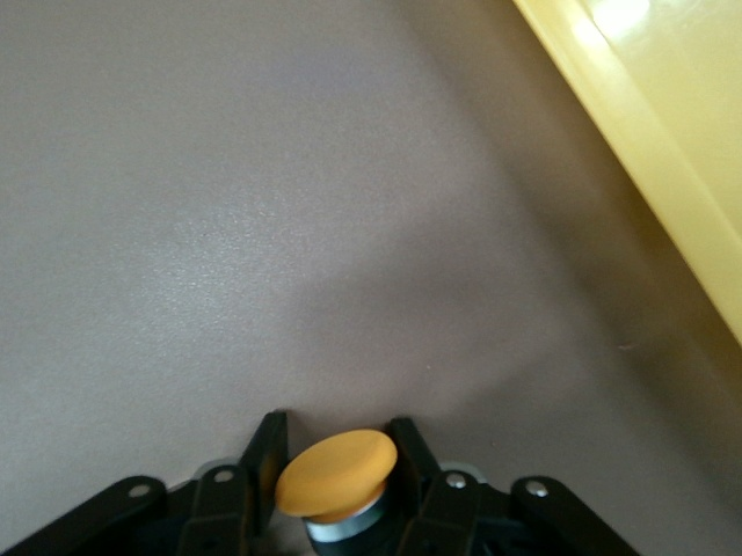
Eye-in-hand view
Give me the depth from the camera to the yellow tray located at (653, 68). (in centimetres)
It's about 14.3 centimetres away.
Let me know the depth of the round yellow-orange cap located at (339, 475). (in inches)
Roughly 5.0 inches from the viewpoint.
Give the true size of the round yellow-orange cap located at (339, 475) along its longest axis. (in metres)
Roughly 0.037 metres at its longest.
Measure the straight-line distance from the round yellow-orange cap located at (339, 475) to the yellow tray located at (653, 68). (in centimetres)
Roughly 16.0 centimetres.
